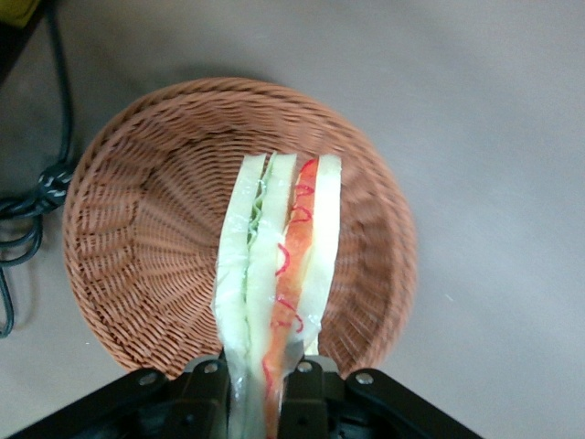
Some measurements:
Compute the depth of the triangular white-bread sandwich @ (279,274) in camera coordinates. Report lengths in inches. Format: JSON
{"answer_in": 5.0}

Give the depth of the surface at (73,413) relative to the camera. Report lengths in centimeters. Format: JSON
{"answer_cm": 9.3}

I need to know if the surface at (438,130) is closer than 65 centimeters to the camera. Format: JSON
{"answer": true}

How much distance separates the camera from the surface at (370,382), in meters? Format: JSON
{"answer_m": 0.105}

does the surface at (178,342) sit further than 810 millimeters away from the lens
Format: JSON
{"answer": false}

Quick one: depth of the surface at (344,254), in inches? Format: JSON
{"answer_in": 12.6}

